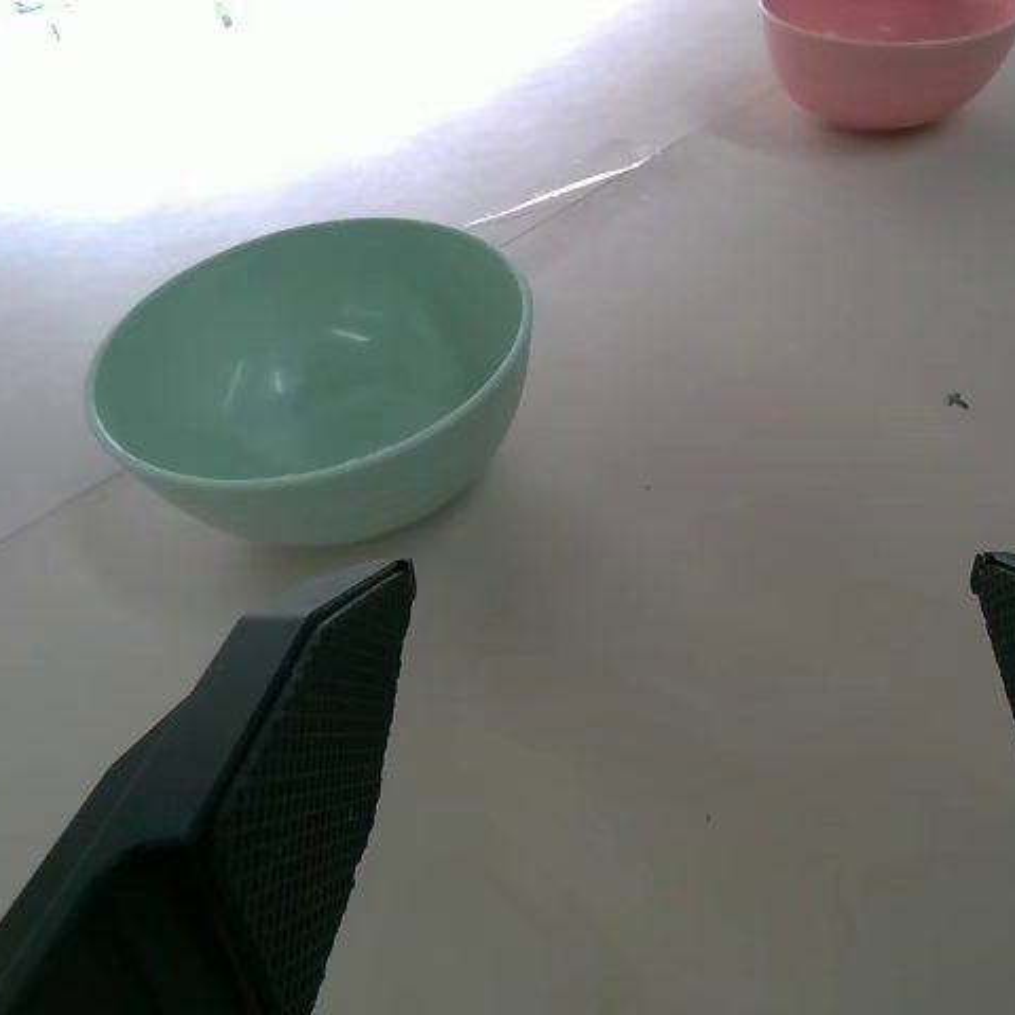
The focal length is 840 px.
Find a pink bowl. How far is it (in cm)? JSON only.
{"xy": [846, 51], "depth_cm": 38.1}
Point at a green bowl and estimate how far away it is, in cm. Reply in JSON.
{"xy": [311, 390], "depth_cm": 28.5}
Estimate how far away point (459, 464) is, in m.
0.230
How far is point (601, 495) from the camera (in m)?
0.261
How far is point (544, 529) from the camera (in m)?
0.253
